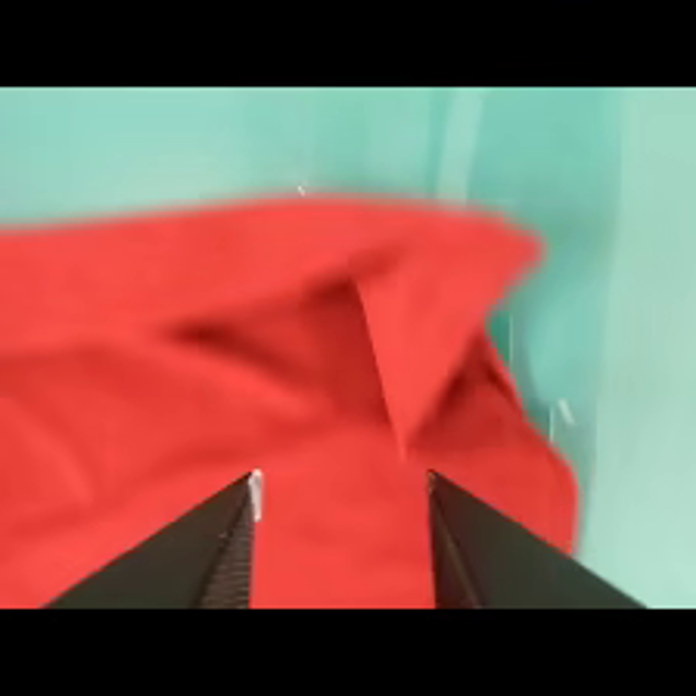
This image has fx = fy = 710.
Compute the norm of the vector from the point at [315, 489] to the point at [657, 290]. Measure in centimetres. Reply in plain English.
I'd say 18.3 centimeters.
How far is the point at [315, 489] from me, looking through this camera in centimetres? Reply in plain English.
32.2 centimeters.
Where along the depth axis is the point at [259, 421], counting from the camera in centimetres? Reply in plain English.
The depth is 32.1 centimeters.
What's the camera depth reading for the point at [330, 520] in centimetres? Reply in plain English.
32.5 centimeters, roughly.
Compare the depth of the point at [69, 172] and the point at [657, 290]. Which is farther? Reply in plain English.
The point at [69, 172] is farther.
